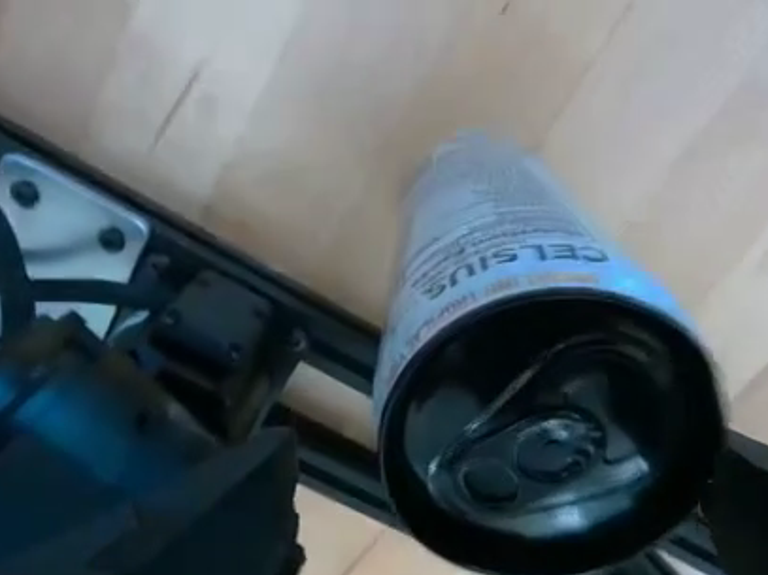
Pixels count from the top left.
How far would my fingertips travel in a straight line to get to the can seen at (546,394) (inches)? ~0.8 in.
